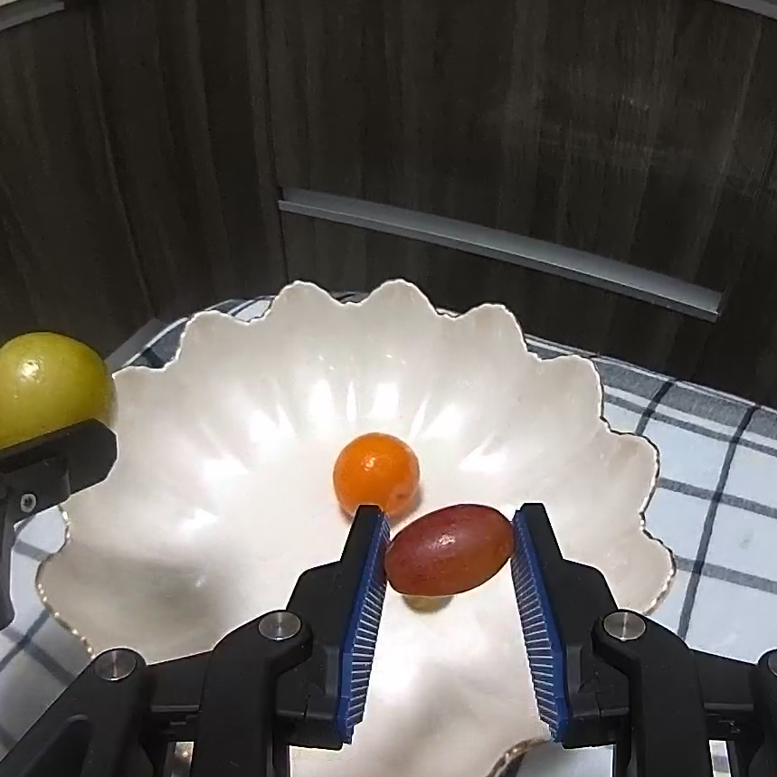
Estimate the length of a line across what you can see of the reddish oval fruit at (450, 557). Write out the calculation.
True span: about 1.8 cm
Endpoints: (437, 510), (461, 592)
Apparent span = sqrt((461 - 437)^2 + (592 - 510)^2) = 85 px
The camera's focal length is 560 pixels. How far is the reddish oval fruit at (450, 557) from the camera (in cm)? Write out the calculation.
Depth = focal length * true span / apparent span = 560 * 1.8 / 85 = 11.9 cm
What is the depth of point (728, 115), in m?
0.443
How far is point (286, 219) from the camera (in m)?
0.737
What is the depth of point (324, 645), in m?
0.076
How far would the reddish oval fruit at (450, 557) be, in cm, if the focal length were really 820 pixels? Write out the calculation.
Depth = focal length * true span / apparent span = 820 * 1.8 / 85 = 17.4 cm
